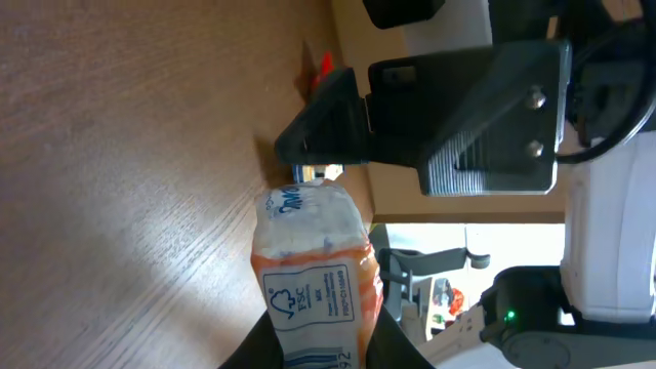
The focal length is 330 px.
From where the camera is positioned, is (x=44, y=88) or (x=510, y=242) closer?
(x=44, y=88)

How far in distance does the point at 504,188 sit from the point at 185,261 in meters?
0.287

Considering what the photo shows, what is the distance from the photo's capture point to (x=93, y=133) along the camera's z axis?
0.807ft

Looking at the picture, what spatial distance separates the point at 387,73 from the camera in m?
0.210

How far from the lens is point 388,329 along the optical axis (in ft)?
0.222

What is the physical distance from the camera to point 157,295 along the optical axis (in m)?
0.289

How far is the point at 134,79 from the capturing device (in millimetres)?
280

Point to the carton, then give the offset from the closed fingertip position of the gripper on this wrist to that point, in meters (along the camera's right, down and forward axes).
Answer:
(313,277), offset (-0.002, -0.015, -0.026)

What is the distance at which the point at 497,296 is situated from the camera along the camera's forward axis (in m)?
0.360

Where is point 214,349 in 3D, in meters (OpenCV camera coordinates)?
(-0.121, 0.173, 0.349)

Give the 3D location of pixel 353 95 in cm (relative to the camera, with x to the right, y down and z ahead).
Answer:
(1.6, -5.7, 21.3)

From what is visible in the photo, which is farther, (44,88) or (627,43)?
(44,88)

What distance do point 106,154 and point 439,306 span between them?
313.2 centimetres

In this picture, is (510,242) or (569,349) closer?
(569,349)

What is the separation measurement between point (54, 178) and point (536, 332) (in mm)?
410

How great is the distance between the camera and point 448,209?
93.3 centimetres

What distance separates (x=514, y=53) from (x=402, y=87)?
0.263 ft

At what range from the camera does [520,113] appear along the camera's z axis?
5.53 inches
